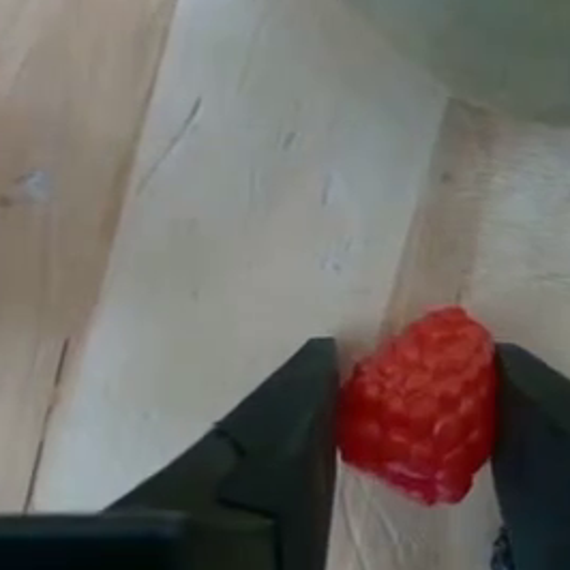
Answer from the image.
Could you estimate how far the red raspberry at x=414, y=416 is from the camera? In inches, please. Number only.
=> 3.7
open gripper how much for the red raspberry at x=414, y=416? In inches, please. Number only.
=> 0.8
